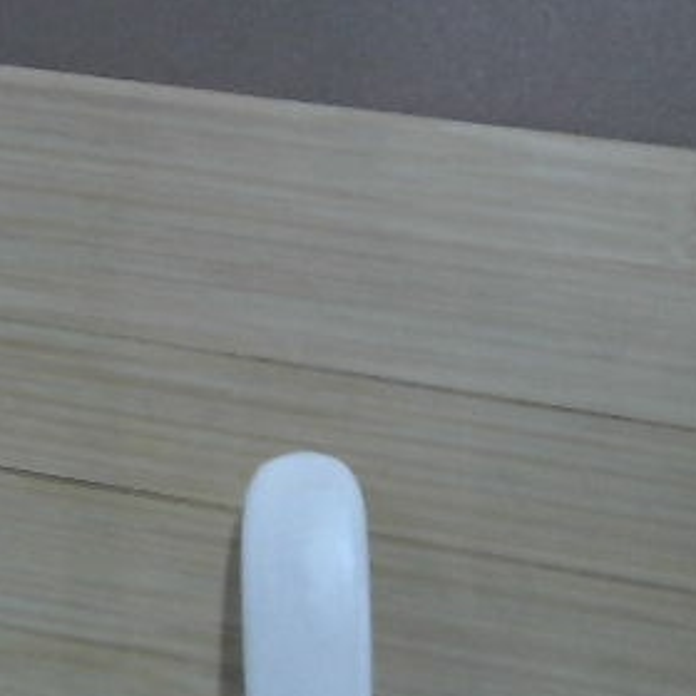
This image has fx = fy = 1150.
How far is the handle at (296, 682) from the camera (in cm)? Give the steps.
Physical size ≈ 1.6 cm
Endpoints: (247, 684), (369, 681)
Size in pixels = √((369 - 247)² + (684 - 681)²) = 122 px
Distance from the camera = focal length · physical size / size in pixels = 1150 · 1.6 / 122 = 15.1 cm
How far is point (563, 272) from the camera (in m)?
0.17
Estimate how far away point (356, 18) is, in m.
0.19
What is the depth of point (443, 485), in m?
0.17
